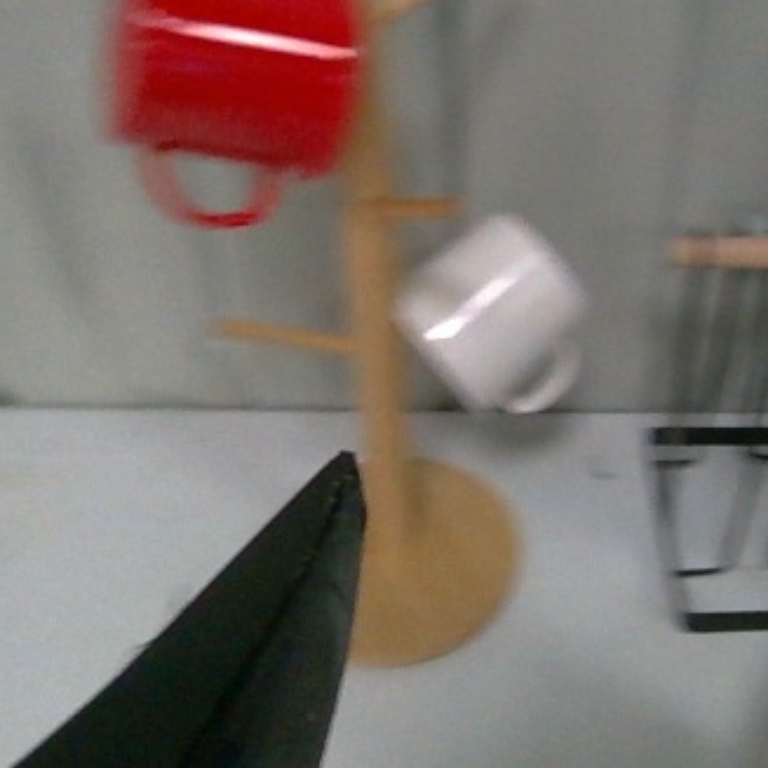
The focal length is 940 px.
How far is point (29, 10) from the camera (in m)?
0.400
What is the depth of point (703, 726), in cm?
40.4
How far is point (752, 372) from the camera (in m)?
0.530
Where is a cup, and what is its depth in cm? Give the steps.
Location: (494, 311)
Opposite edges: (440, 374), (568, 266)
Size in pixels = √((568 − 440)² + (374 − 266)²) = 167 px
Real size ≈ 7.1 cm
Depth = focal length × real size ÷ size in pixels = 940 × 7.1 ÷ 167 = 40.0 cm
